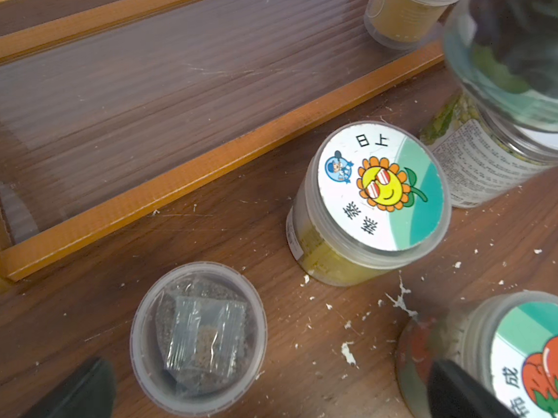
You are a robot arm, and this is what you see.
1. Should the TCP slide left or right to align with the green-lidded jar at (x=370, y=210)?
right
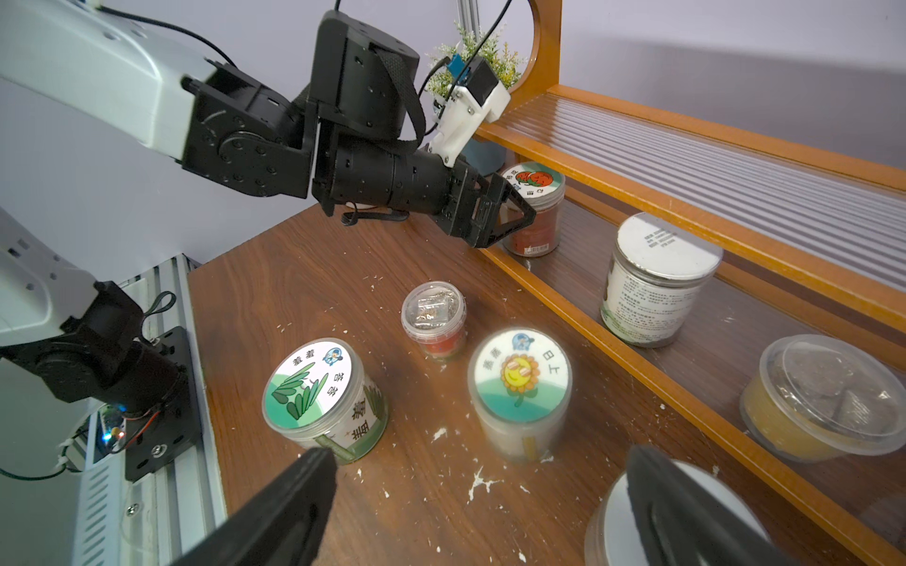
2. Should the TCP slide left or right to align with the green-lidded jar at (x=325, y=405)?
left
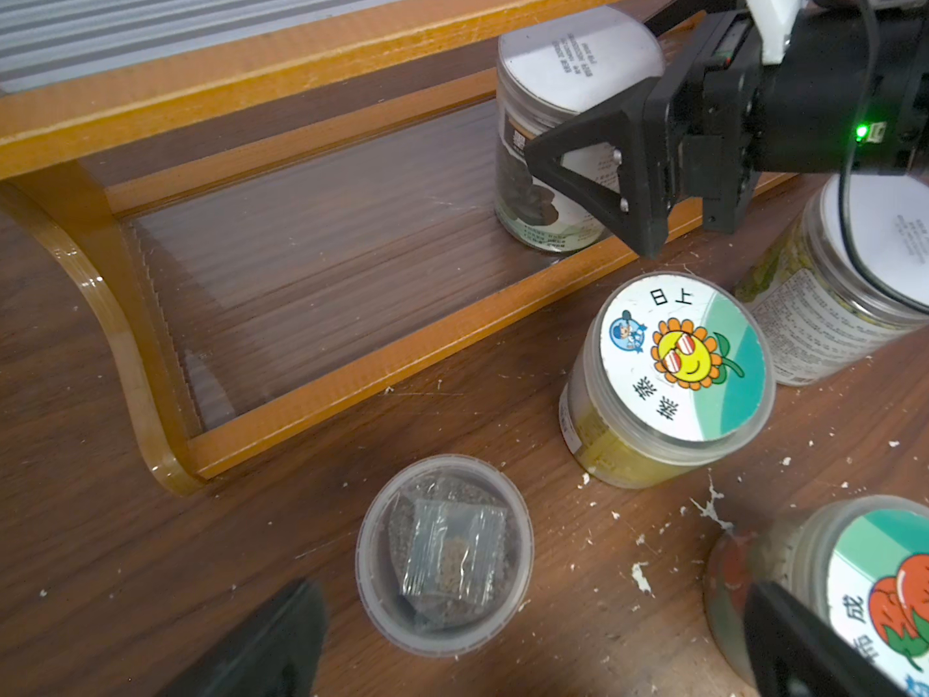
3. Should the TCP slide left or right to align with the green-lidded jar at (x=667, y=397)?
right
